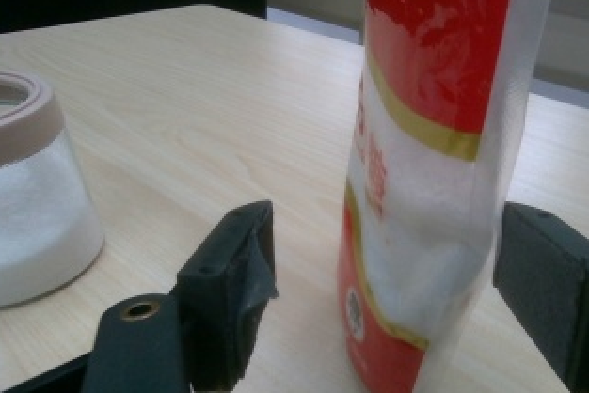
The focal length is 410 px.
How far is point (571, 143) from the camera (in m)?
0.371
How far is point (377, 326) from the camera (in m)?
0.144
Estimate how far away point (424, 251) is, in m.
0.119
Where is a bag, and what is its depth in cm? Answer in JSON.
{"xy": [420, 190], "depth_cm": 11.0}
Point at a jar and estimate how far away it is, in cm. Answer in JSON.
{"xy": [4, 200], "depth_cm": 17.5}
